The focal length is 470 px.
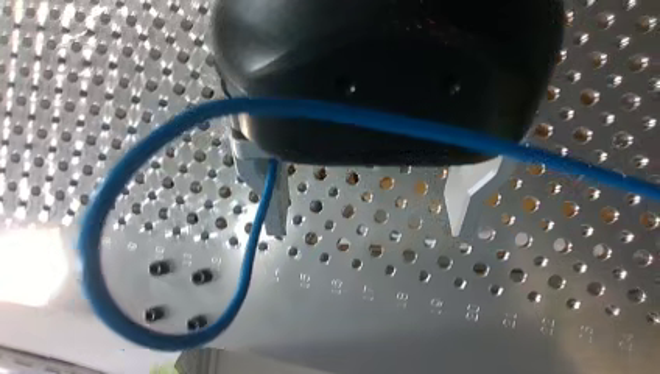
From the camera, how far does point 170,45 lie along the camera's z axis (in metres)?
0.305

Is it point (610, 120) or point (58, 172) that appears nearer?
point (610, 120)

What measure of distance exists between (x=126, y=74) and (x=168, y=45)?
35 mm

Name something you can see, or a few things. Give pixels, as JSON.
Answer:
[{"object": "cable", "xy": [111, 189]}]

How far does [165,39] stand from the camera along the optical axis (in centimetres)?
30.6

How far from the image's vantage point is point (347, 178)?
0.287m

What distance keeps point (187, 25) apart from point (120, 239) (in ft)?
0.482

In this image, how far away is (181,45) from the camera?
0.303 metres

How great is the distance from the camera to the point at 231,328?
305 millimetres

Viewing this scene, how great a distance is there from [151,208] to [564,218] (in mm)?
252

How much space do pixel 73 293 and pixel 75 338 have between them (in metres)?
0.214

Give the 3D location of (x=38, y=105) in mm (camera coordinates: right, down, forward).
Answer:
(-205, -67, 328)

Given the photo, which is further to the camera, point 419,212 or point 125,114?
point 125,114

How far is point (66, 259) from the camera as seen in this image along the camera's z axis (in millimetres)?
328

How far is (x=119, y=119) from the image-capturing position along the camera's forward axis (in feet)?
1.035

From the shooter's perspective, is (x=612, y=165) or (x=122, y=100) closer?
(x=612, y=165)

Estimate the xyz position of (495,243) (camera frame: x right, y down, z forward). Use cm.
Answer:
(9.1, 2.4, 26.8)

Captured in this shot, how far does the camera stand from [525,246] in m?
0.264
